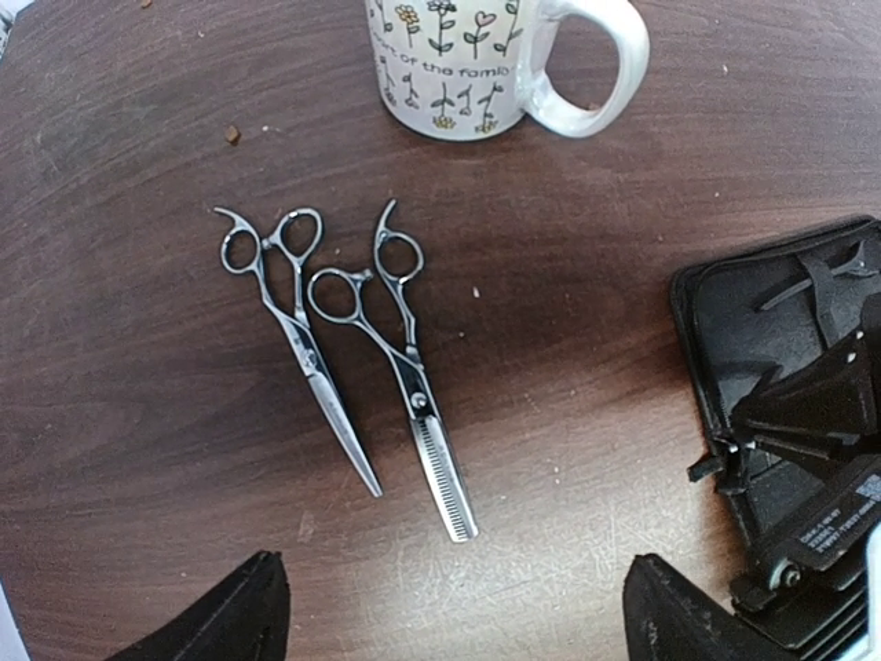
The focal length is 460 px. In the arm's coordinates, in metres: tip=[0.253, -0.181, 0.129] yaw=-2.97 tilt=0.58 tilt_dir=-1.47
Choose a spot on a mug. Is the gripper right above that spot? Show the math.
Mug: pixel (460, 62)
Where the gripper would land: (443, 497)
Offset right in the image: about 0.002 m
Offset up in the image: about 0.174 m
Image right, in the arm's axes = (cos(yaw), sin(yaw)) = (cos(-2.97), sin(-2.97)) = (-0.985, -0.171)
Image up, in the arm's axes = (-sin(yaw), cos(yaw)) = (0.171, -0.985)
Move = offset right * image right + offset up * image up = 0.002 * (-0.985, -0.171) + 0.174 * (0.171, -0.985) = (0.028, -0.172) m
Goal = tip + move = (0.253, -0.181) + (0.028, -0.172) = (0.281, -0.353) m
Distance to move = sqrt(0.028^2 + (-0.172)^2) = 0.174 m
Lined up (within 0.02 m)? 0.174 >= 0.02, so no
